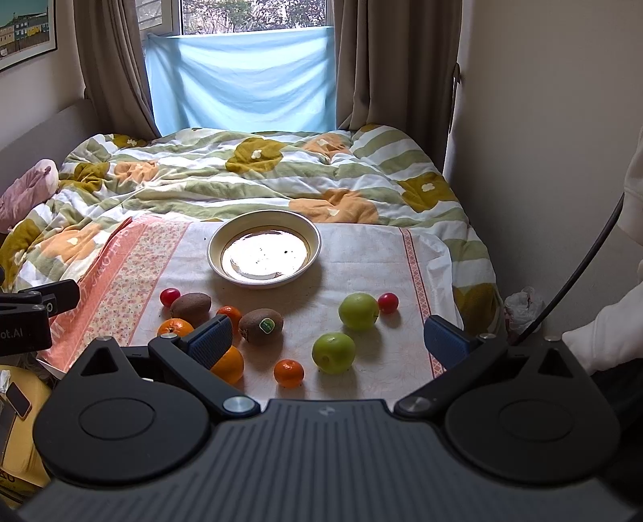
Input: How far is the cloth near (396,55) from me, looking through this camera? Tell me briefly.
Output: Approximately 115.7 cm.
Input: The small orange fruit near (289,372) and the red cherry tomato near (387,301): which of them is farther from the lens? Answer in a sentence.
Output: It's the red cherry tomato.
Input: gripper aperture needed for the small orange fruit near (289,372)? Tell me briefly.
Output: About 3.7 cm, judging by the image.
